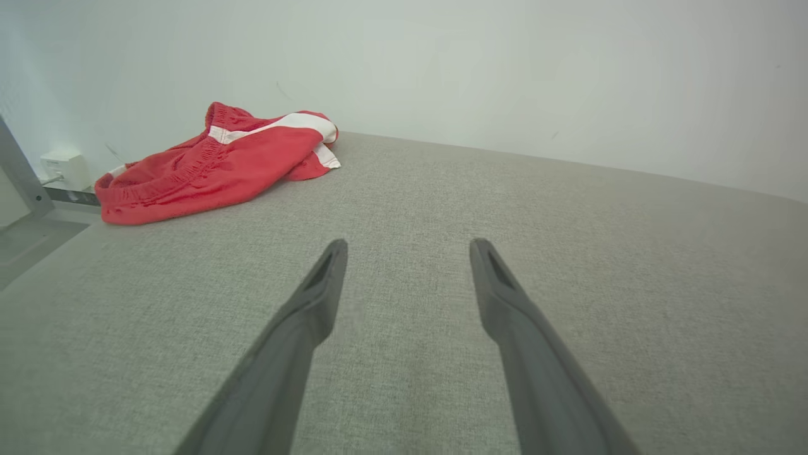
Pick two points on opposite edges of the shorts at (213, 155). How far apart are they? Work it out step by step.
Physical size: about 25.9 cm
Edges: (94, 185), (335, 125)
Size in the image = sqrt((335 - 94)^2 + (185 - 125)^2) = 248 px
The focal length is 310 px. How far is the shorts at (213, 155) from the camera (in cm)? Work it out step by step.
Depth = focal length * physical size / size in the image = 310 * 25.9 / 248 = 32.4 cm
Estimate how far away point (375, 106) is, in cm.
62.9
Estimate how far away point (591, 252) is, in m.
0.270
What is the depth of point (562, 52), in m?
0.546
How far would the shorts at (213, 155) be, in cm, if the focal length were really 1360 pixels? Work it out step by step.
Depth = focal length * physical size / size in the image = 1360 * 25.9 / 248 = 142.0 cm
